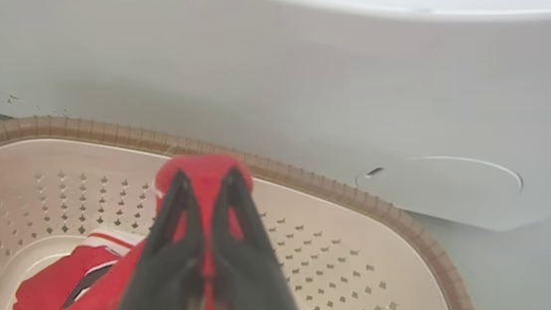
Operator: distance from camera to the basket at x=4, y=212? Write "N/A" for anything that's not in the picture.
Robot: 29.1 cm, roughly.
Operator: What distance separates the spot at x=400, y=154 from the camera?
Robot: The depth is 34.4 cm.
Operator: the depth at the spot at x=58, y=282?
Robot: Roughly 30.6 cm from the viewpoint.
